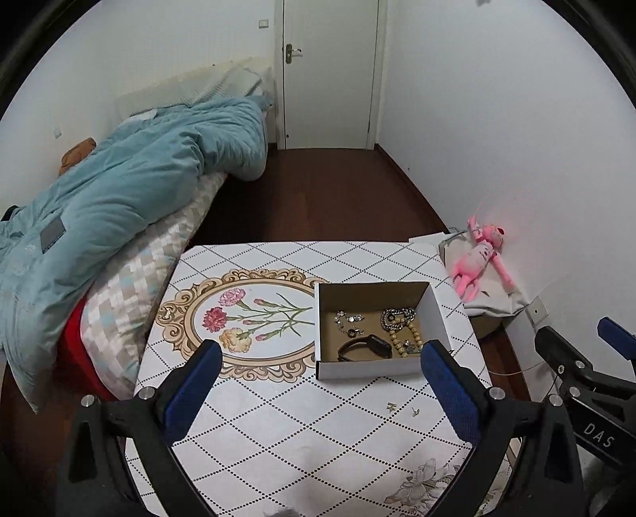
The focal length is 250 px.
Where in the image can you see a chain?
[397,315]

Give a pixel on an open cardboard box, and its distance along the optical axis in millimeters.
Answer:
(437,313), 317 millimeters

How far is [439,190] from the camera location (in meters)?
1.201

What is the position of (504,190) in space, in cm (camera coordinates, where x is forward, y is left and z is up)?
(69.7, -70.3, 30.5)

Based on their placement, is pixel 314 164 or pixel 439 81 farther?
pixel 314 164

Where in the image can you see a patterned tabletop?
[278,429]

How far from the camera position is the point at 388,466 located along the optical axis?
22.6cm

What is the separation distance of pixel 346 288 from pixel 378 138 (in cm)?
220.8

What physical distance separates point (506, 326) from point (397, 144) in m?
1.534

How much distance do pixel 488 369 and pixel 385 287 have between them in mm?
747

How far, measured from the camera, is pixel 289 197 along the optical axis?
147.1cm

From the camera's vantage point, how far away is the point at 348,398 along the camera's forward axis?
29.6 cm

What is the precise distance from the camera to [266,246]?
19.51 inches

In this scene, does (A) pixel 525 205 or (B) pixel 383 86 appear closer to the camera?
(A) pixel 525 205

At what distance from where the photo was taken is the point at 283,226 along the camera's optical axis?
1263 millimetres

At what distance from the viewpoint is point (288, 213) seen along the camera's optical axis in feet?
4.415

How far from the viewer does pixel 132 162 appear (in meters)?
0.449

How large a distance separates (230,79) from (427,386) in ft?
7.342

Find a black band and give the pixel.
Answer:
(364,342)

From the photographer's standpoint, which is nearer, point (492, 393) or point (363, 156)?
point (492, 393)

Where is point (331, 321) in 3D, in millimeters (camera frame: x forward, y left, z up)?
(377, -18, -80)

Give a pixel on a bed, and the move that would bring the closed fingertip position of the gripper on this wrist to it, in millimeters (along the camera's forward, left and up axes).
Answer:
(119,207), offset (237, 420, 166)
